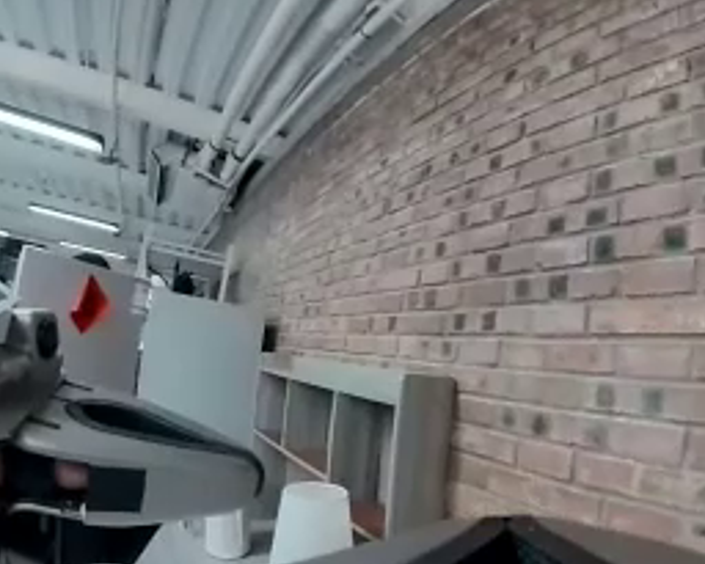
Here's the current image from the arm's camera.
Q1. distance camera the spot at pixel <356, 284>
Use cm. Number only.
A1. 131.2

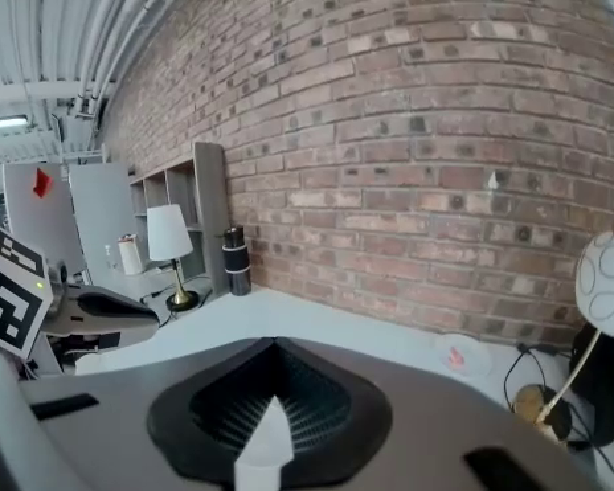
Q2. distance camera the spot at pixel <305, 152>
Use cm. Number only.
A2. 55.6

